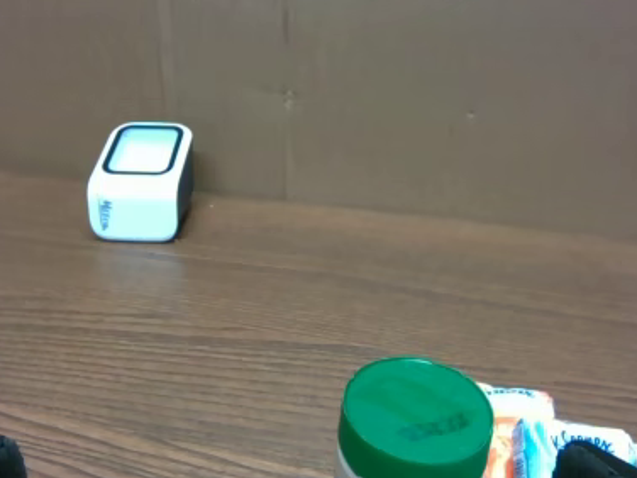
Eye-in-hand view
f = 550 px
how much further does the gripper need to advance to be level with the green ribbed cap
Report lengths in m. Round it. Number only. 0.11
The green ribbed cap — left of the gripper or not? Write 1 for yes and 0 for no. 0
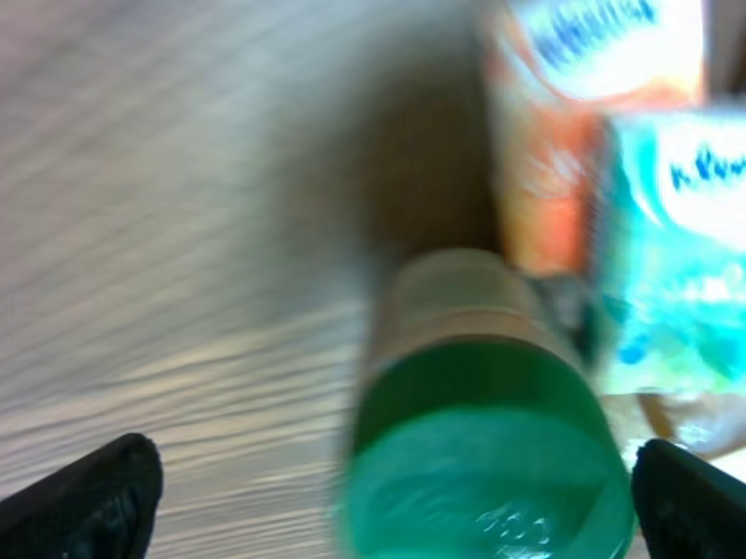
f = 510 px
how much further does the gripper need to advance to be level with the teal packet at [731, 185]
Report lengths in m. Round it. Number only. 0.04
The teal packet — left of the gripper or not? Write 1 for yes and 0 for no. 0
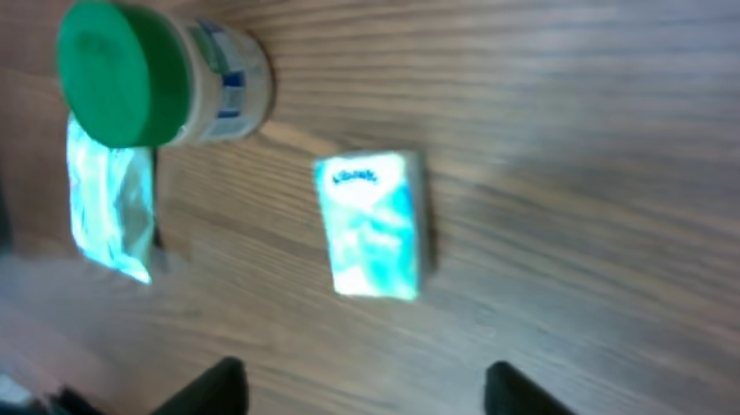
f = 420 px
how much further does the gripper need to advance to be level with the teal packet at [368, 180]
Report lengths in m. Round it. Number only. 0.12
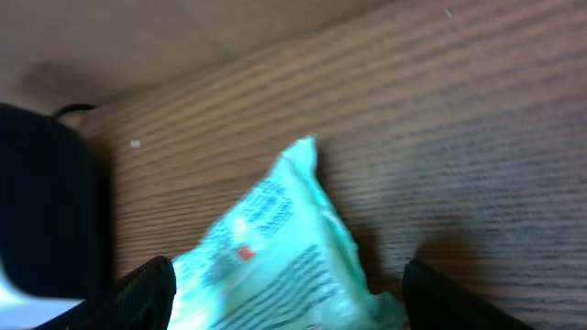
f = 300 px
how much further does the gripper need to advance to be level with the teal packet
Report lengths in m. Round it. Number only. 0.01
